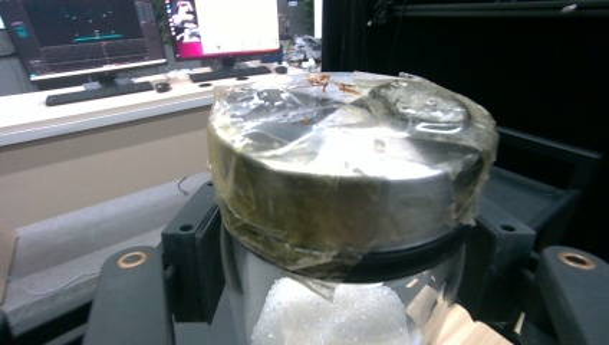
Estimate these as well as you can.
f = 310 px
(1) Let me know the depth of the point at column 115, row 104.
Solution: 139 cm
(2) How far off is the point at column 75, row 51 from the point at column 480, row 52?
Solution: 194 cm
(3) What's the distance to the point at column 315, row 301 from the camera position?
Solution: 7 cm
(4) The point at column 529, row 272 — depth?
Solution: 7 cm
